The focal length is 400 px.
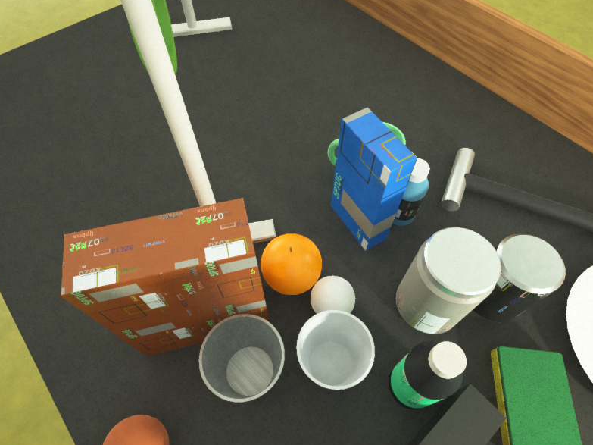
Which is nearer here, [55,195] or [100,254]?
[100,254]

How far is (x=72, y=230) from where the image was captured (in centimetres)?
59.5

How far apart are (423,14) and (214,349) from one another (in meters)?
0.72

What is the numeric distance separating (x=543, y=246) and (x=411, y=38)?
554mm

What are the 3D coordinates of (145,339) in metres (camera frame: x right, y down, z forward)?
(-0.169, 0.131, 0.449)

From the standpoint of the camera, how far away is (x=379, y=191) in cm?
45.9

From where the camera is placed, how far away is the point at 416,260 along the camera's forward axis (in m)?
0.44

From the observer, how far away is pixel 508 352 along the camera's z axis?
0.48 metres

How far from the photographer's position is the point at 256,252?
57.4 cm

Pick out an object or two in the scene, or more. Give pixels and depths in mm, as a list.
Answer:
- jar [447, 280]: 404 mm
- box [369, 177]: 462 mm
- cup [241, 358]: 495 mm

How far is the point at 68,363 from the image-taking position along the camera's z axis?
1.629ft

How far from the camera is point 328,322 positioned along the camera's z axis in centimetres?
46.4

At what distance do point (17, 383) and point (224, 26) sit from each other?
1.12 metres

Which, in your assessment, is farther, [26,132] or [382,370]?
[26,132]

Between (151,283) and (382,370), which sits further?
(382,370)

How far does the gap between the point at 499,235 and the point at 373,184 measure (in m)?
0.25

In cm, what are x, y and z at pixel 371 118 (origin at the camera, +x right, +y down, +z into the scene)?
(8.6, -11.9, 45.8)

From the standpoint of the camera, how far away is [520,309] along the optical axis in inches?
18.63
